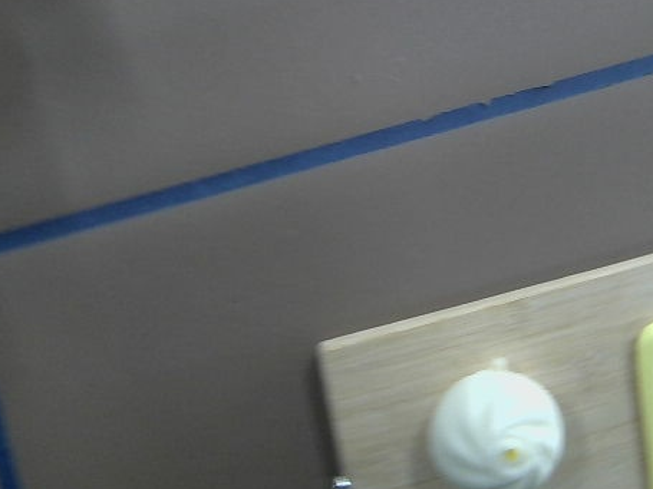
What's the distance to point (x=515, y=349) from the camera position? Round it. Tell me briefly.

Estimated at 32 centimeters.

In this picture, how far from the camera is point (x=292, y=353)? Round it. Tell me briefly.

Approximately 33 centimeters.

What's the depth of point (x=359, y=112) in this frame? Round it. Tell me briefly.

Somewhere near 33 centimeters.

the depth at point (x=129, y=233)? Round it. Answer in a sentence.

The camera is 33 centimeters from point (x=129, y=233).

